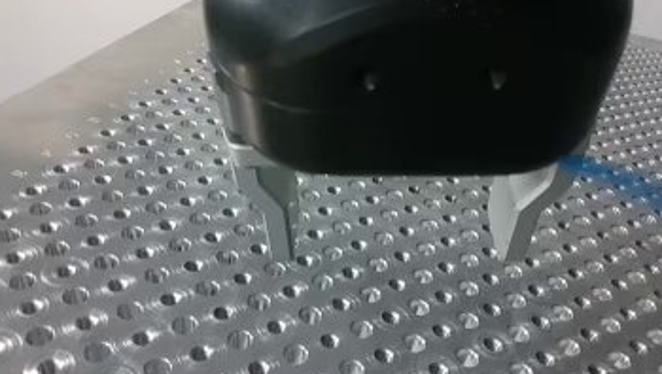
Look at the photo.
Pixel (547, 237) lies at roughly 11 in from the camera.
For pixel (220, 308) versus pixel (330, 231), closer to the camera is pixel (220, 308).
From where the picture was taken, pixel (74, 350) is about 7 in away.
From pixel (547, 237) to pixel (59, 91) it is 11 in.
